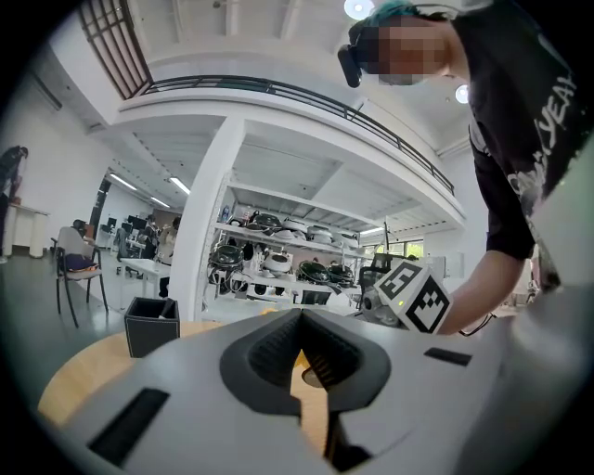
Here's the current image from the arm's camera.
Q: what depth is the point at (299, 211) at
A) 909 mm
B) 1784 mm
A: B
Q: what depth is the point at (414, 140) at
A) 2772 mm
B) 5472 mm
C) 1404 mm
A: A
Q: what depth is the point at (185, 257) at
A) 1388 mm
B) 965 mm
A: B
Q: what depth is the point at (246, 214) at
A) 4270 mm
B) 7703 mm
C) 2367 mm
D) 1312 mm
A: D
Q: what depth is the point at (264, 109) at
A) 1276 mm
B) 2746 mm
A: A
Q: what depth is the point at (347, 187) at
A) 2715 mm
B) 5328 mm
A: A
